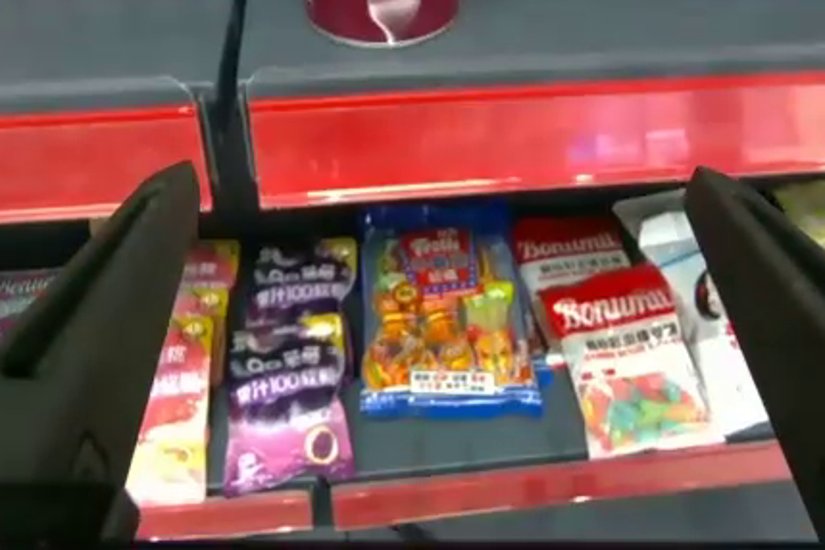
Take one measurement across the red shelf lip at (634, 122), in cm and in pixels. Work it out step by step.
True size ≈ 3.9 cm
Edge pixels: (632, 82), (637, 181)
Size in pixels = √((637 − 632)² + (181 − 82)²) = 99 px
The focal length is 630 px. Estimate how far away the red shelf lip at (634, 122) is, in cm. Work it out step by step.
Depth = focal length × true size / size in pixels = 630 × 3.9 / 99 = 24.8 cm
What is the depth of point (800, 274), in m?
0.098
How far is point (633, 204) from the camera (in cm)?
70.1
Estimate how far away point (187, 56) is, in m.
0.239
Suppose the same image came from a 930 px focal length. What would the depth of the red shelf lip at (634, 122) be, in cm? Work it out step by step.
Depth = focal length × true size / size in pixels = 930 × 3.9 / 99 = 36.6 cm
